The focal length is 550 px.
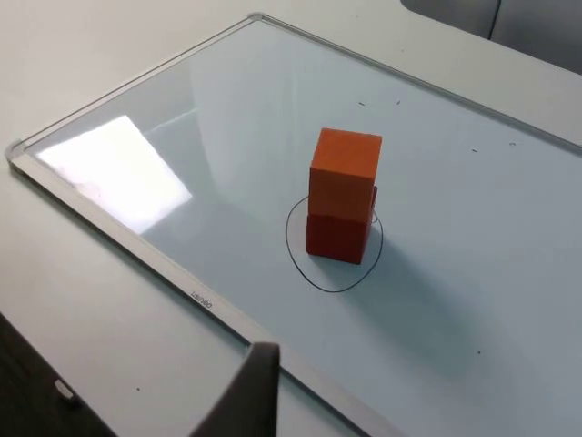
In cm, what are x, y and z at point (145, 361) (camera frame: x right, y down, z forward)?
(-10.9, 9.6, 42.0)

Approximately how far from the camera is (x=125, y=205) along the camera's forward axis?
20.70 inches

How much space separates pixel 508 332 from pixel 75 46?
620 mm

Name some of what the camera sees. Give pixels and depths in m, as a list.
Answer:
- orange cube (345,174): 0.408 m

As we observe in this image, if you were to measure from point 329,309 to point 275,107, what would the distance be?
27.9 centimetres

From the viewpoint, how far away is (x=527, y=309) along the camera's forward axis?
0.452 meters

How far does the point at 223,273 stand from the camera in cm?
47.1

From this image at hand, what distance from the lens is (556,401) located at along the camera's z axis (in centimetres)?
40.0

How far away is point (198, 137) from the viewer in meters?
0.593

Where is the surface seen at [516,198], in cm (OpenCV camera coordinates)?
(21.7, -3.4, 53.6)

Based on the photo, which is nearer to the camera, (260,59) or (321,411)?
(321,411)

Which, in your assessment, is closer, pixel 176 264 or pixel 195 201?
pixel 176 264

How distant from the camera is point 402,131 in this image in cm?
60.3

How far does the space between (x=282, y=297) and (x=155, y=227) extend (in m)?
0.141

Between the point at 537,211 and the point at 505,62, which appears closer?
the point at 537,211

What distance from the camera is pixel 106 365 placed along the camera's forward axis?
0.418 metres

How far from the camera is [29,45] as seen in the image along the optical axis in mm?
726

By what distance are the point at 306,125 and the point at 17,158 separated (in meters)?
0.301
